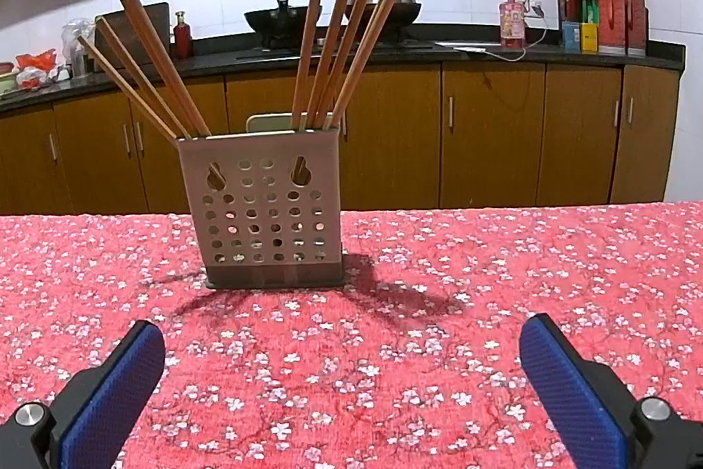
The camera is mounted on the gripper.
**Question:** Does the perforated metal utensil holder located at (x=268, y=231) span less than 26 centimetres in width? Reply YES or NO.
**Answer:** YES.

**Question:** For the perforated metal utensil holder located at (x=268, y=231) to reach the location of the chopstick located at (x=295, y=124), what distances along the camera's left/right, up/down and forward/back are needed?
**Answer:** 2.7 centimetres right, 8.4 centimetres up, 4.0 centimetres back.

